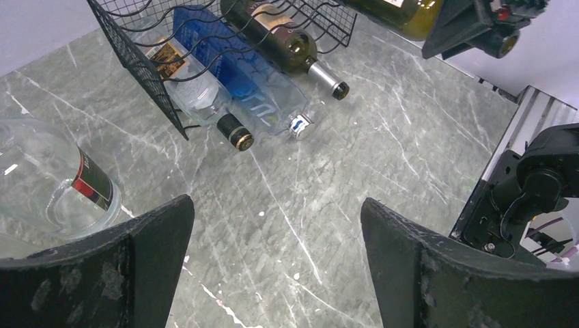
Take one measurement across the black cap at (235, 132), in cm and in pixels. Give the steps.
Actual size ≈ 5.5 cm
Edges: (221, 118), (249, 146)
Apparent size = √((249 - 221)² + (146 - 118)²) = 40 px
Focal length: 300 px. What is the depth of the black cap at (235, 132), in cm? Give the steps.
Distance = focal length · actual size / apparent size = 300 · 5.5 / 40 = 41.2 cm
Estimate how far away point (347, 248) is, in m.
0.397
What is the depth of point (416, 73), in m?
0.571
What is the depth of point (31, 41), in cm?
48.6
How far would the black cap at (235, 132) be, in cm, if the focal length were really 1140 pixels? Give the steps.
Distance = focal length · actual size / apparent size = 1140 · 5.5 / 40 = 156.8 cm
